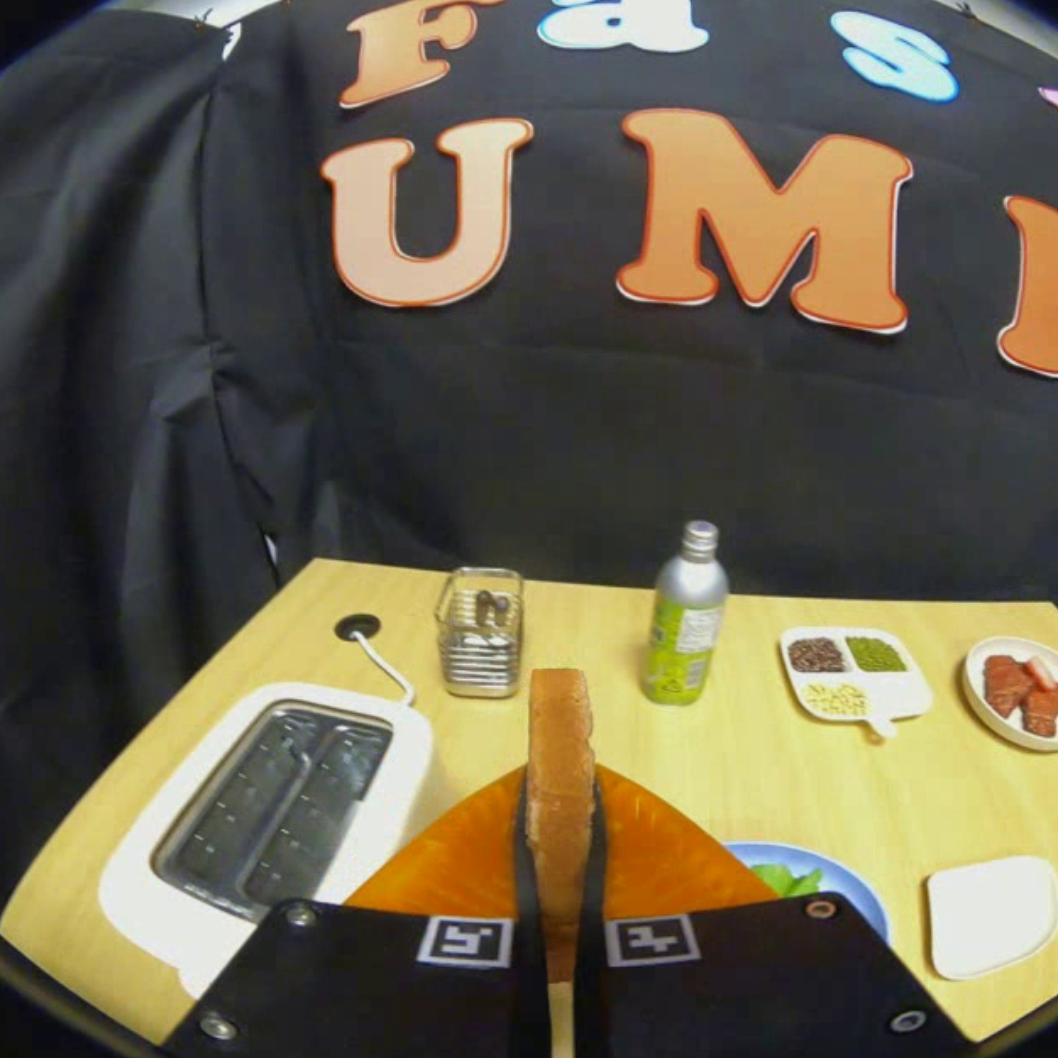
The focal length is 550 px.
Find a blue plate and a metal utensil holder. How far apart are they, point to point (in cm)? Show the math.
Blue plate: at (760, 854), depth ≈ 30.5 cm
Metal utensil holder: at (498, 603), depth ≈ 43.1 cm
Difference across the image ≈ 26.5 cm
Depth difference = 43.1 - 30.5 = 12.6 cm
Total distance = sqrt(difference across the image^2 + depth difference^2) = sqrt(26.5^2 + 12.6^2) = 29.3 cm
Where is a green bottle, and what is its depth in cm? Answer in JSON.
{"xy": [693, 578], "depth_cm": 43.7}
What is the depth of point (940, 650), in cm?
55.1
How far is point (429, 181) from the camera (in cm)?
57.3
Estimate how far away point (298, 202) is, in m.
0.62
